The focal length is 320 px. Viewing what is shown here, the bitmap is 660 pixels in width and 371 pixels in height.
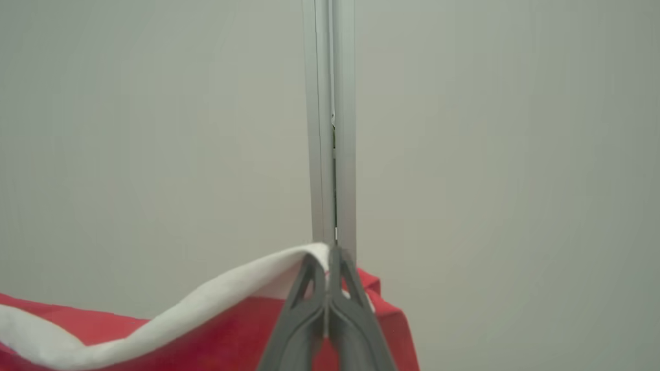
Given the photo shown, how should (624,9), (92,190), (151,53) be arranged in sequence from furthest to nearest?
(92,190)
(151,53)
(624,9)

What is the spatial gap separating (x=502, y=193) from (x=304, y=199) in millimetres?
289

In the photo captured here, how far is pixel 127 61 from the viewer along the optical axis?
1.906 feet

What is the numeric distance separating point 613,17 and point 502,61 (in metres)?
0.130

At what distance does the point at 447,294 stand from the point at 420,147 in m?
0.223

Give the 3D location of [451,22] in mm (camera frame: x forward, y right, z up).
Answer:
(452, 159, 212)

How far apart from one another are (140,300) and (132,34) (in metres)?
0.499

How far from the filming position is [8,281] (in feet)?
2.309

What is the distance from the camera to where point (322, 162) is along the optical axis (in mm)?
510

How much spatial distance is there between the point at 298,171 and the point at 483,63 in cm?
29.6

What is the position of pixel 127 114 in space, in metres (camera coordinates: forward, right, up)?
(0.589, -0.370, 0.128)

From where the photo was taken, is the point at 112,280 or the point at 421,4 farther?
the point at 112,280

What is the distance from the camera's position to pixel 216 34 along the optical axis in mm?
538

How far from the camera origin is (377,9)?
47.5cm

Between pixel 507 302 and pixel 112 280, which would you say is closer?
pixel 507 302

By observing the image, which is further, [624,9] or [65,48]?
[65,48]

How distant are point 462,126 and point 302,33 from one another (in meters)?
0.269

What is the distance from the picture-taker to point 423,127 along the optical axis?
1.533ft

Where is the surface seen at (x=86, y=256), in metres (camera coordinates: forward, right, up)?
(0.639, -0.515, -0.147)

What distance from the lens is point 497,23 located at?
1.438 ft

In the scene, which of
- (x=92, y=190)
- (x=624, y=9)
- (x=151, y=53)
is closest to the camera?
(x=624, y=9)

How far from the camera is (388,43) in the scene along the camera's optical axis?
47.4 cm

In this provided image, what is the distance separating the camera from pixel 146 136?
1.911ft
